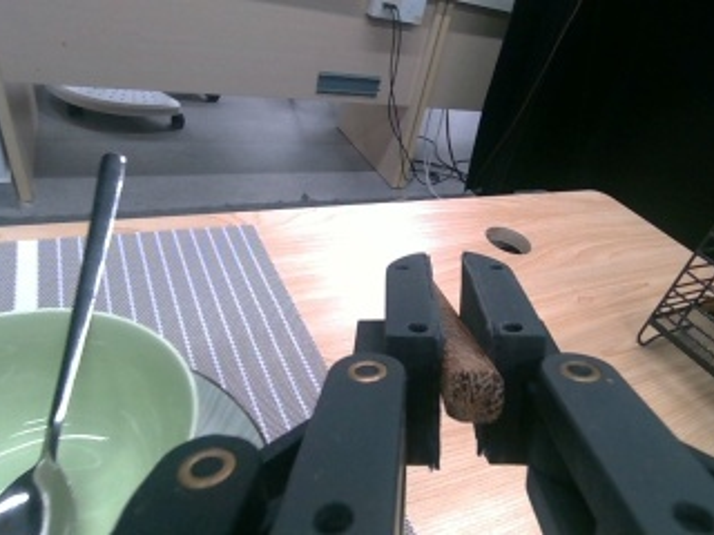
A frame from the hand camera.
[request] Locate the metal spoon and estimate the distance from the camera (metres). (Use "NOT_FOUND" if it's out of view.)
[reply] (79, 324), 0.2 meters
